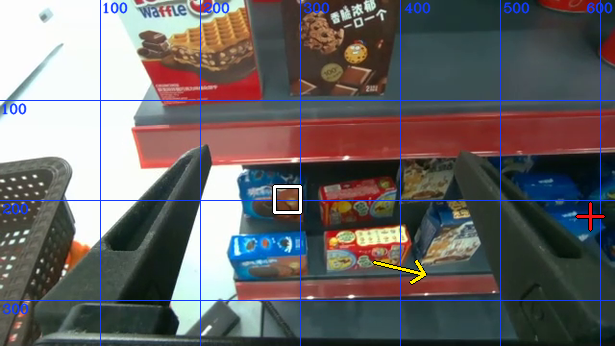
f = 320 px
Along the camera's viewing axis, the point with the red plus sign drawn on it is 46.9 centimetres out.
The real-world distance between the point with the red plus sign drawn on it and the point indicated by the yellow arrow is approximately 25.8 centimetres.
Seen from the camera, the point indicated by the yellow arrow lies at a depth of 53.6 centimetres.
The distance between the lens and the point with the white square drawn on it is 58.0 centimetres.
